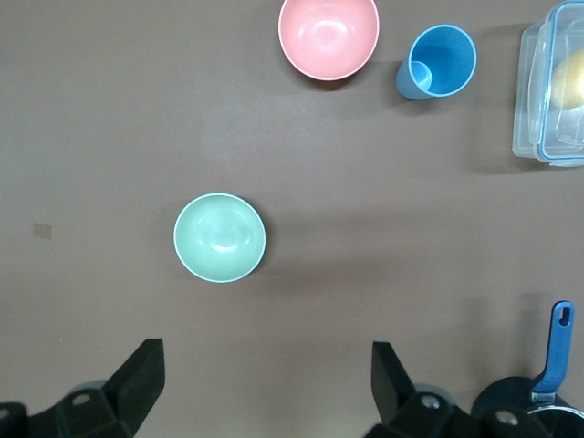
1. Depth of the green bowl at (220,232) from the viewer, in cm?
56.7 cm
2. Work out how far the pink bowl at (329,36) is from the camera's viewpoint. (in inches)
20.1 in
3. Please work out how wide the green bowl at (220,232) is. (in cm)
13.7 cm
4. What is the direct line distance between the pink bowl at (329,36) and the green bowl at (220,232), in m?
0.337 m
